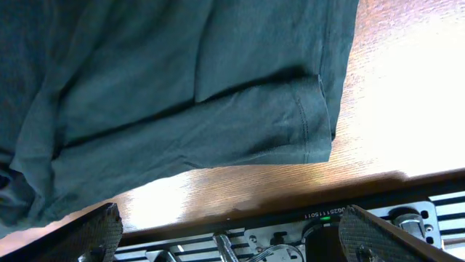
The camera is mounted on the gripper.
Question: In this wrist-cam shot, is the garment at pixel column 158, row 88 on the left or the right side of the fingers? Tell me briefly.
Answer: I'm going with left.

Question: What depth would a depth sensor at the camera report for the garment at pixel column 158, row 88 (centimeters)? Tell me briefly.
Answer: The depth is 26.2 cm.

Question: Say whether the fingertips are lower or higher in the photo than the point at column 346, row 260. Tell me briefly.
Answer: In the photo, the fingertips appear higher than the point at column 346, row 260.

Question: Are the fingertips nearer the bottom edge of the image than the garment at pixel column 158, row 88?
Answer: Yes.

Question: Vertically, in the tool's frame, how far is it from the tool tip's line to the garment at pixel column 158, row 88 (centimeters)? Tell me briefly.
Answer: Roughly 0.5 cm up.

